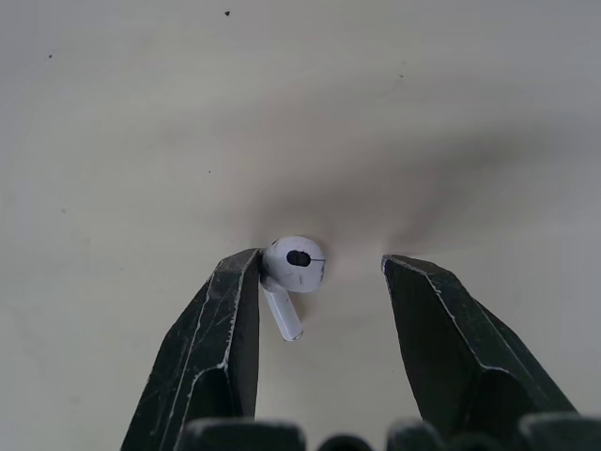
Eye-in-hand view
The distance from the camera to the point at [421, 137] is 10.2 cm.
The point at [186, 221] lies at roughly 10.5 cm from the camera.
The point at [395, 271] sits 9.2 cm from the camera.
The range from the camera to the point at [423, 167] is 10.4 cm.
As for the point at [239, 185] and the point at [215, 273], the farther away is the point at [239, 185].
The distance between the camera and the point at [436, 185] comes out to 10.5 cm.
